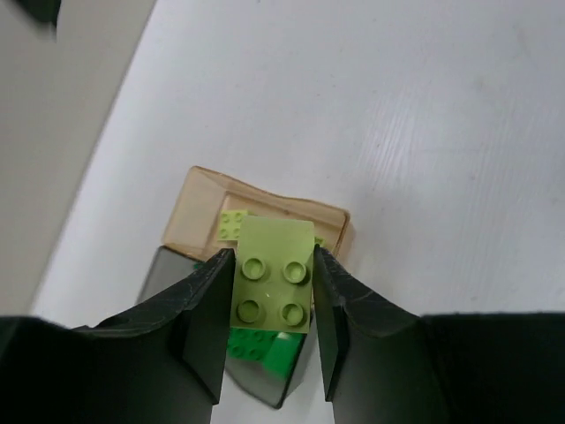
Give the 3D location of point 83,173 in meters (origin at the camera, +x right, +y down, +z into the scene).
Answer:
(-0.275, -0.059, 0.466)

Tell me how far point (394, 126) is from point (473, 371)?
335 mm

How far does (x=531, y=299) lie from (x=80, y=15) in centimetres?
55.0

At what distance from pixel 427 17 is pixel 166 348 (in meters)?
0.402

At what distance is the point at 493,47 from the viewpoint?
1.053 feet

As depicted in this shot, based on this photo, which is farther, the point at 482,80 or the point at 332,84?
the point at 332,84

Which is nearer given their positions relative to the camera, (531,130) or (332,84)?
(531,130)

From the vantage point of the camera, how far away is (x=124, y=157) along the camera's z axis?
0.446 m

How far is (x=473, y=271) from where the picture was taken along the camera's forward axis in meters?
0.288

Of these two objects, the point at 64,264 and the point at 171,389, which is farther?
the point at 64,264

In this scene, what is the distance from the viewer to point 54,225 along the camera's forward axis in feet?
1.468

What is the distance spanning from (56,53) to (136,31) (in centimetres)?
12.4

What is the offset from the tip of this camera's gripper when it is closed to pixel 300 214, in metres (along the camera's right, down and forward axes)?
(0.021, -0.019, 0.199)

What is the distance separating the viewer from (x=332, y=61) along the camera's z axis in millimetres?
375

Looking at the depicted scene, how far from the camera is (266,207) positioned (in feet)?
1.197

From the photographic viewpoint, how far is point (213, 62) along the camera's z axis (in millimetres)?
431

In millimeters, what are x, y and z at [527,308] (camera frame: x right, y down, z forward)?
(192, 73, 271)

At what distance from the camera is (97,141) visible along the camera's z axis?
0.472 m

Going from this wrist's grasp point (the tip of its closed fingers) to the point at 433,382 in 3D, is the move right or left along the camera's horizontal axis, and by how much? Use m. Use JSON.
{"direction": "right", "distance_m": 0.021}

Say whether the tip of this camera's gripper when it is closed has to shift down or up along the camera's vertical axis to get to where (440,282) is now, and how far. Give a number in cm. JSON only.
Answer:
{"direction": "down", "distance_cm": 4.0}

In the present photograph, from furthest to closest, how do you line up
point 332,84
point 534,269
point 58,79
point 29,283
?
point 29,283
point 58,79
point 332,84
point 534,269

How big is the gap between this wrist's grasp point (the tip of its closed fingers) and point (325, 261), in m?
0.035

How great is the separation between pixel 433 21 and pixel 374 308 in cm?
36.7

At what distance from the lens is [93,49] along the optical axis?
43.1 centimetres

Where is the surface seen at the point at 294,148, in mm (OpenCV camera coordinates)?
(10, -72, 368)

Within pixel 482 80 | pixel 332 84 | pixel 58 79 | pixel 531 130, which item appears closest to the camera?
pixel 531 130

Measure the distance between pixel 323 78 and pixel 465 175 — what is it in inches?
7.02
